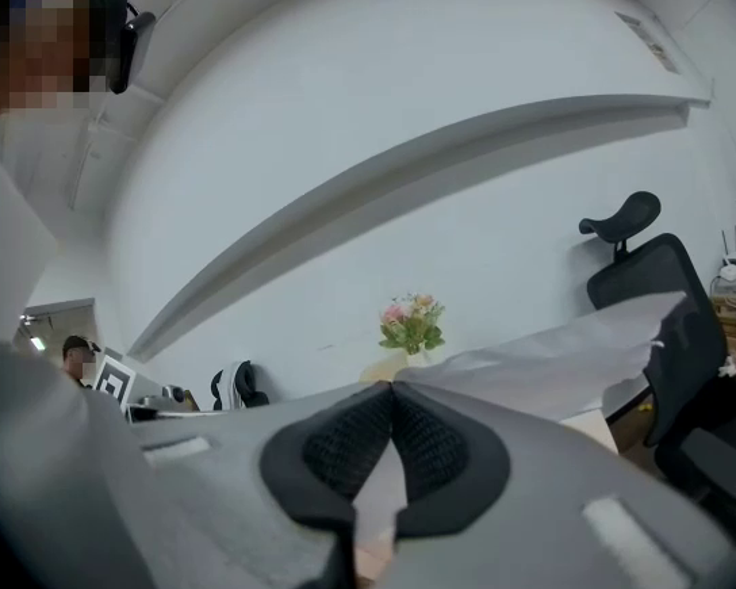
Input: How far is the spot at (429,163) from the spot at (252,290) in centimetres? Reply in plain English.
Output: My estimate is 94.8 centimetres.
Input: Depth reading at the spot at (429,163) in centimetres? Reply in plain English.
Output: It's 65.1 centimetres away.
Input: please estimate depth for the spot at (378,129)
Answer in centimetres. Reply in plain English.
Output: 52.4 centimetres or so.
